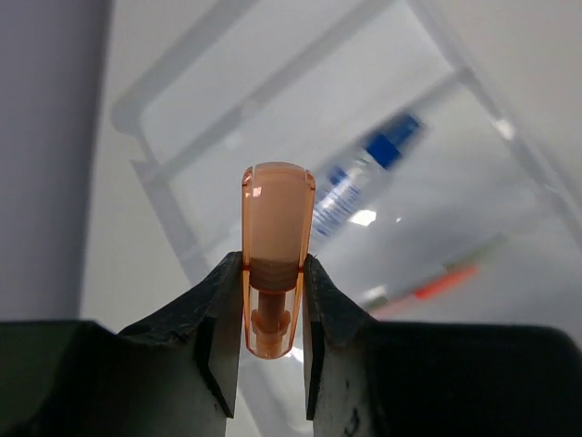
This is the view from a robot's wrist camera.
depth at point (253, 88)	31.7 cm
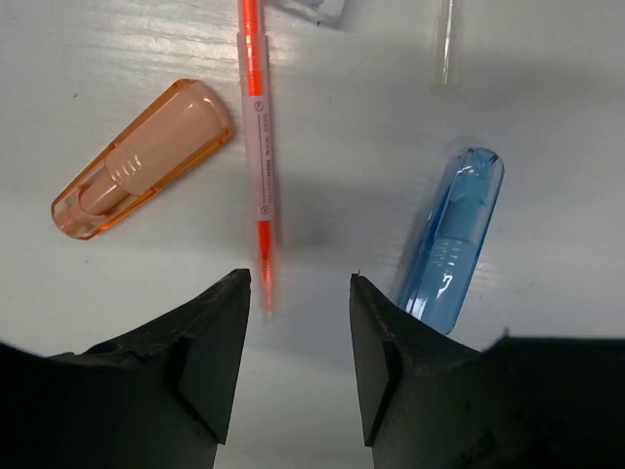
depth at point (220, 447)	10.7 cm
